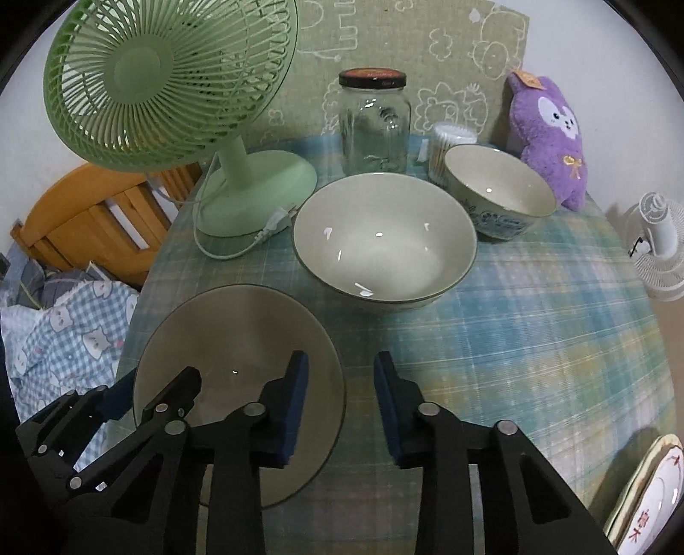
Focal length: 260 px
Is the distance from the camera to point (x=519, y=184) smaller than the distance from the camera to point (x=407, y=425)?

No

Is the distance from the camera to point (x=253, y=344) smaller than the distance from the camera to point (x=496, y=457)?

No

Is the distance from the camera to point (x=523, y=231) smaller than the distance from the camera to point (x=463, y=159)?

Yes

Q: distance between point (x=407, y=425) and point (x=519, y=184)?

0.285 m

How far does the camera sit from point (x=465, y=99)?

0.293 m

